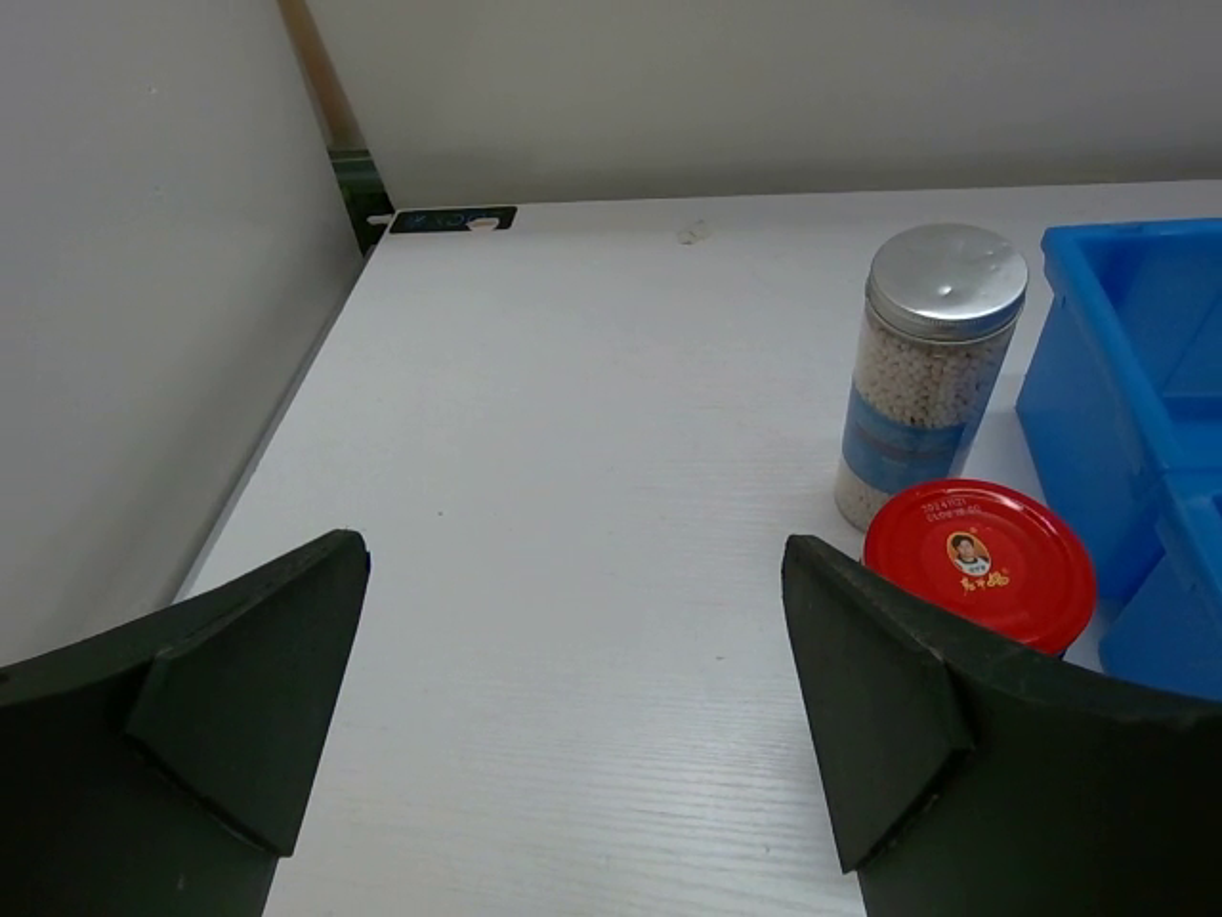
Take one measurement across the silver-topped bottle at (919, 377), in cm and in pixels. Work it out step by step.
Actual span ≈ 5.6 cm
Opposite edges: (854, 368), (992, 389)
Span in pixels = √((992 - 854)² + (389 - 368)²) = 140 px
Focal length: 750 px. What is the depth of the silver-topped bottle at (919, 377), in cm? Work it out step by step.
Distance = focal length × actual span / span in pixels = 750 × 5.6 / 140 = 30.0 cm
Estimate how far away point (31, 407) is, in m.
0.38
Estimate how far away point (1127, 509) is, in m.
0.30
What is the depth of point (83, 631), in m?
0.42
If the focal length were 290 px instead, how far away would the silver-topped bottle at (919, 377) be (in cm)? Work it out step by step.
Distance = focal length × actual span / span in pixels = 290 × 5.6 / 140 = 11.6 cm
